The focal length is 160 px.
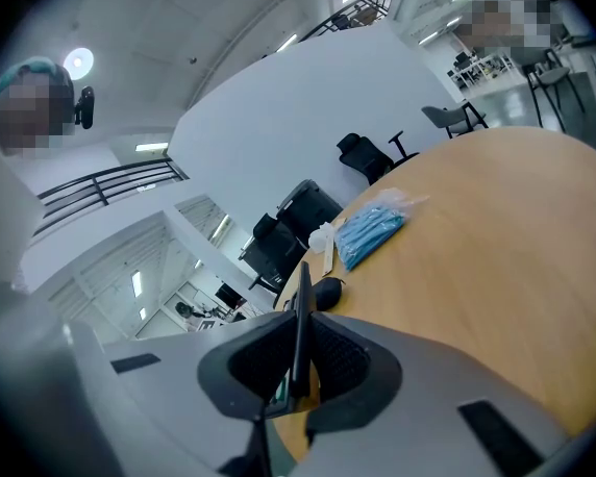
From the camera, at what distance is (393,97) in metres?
1.371

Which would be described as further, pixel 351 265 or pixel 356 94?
pixel 356 94

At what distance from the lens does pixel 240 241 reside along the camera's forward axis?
187.65 inches

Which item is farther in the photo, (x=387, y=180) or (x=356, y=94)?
(x=356, y=94)

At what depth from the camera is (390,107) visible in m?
1.445

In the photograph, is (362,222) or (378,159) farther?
(378,159)

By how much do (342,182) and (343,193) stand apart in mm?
146

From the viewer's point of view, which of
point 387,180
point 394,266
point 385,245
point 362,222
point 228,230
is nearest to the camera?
point 394,266

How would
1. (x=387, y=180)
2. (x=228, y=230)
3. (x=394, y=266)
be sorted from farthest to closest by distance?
1. (x=228, y=230)
2. (x=387, y=180)
3. (x=394, y=266)

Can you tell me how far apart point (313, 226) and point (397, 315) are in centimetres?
147.0

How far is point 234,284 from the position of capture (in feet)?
6.999

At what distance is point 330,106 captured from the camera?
1603 mm

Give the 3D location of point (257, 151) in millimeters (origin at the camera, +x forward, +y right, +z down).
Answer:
(2040, -585, -1241)

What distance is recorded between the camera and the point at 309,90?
1546mm

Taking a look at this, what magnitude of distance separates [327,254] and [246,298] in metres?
2.055

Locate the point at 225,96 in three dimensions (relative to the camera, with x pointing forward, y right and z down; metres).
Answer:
(1.724, -1.107, -2.097)

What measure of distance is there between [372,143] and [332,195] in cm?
87.8

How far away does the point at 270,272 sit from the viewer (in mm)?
1993

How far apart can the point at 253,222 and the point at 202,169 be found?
4.245 feet

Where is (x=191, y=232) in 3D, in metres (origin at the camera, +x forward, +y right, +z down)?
(2.011, -1.523, -0.074)

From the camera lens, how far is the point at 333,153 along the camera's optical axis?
1.863 metres

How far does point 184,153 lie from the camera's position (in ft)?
7.404

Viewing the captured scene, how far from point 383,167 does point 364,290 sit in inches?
72.26
